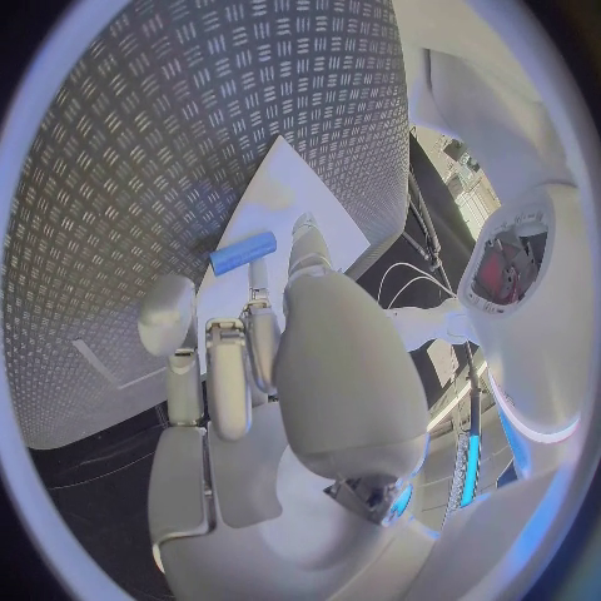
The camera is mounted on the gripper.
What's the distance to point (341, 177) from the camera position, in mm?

Approximately 141 mm.

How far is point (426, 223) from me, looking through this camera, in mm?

Approximately 543 mm.

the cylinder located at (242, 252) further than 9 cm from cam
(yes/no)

Yes.

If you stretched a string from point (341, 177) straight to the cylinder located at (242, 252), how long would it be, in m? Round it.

Approximately 0.11 m.

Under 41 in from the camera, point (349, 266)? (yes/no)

Yes.

